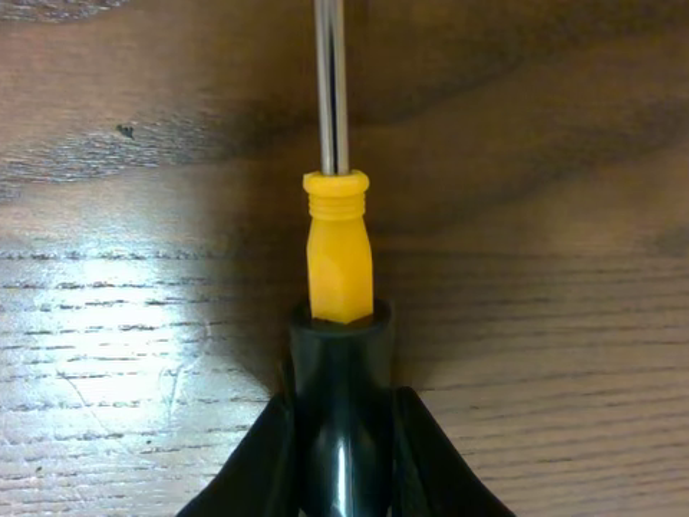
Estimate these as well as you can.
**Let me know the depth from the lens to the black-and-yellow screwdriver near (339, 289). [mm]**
76 mm

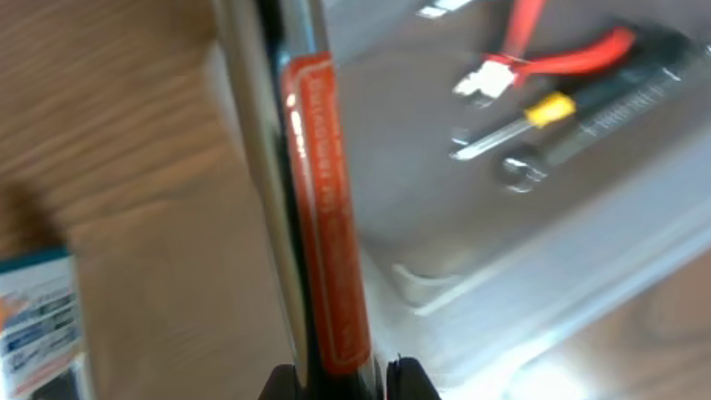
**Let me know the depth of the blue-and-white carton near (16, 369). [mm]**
251 mm

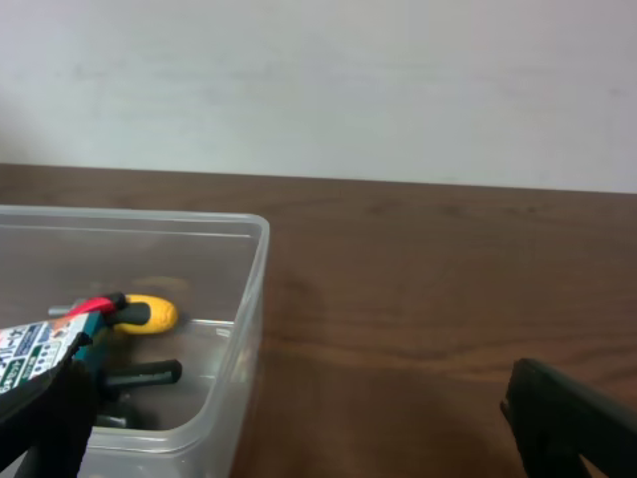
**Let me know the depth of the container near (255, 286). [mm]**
249 mm

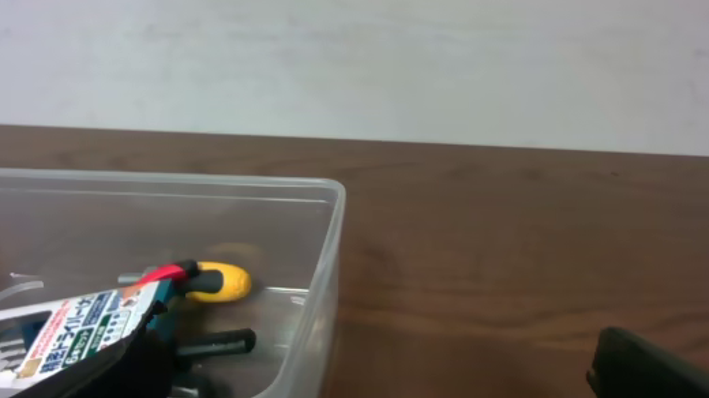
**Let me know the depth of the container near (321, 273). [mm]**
240 mm

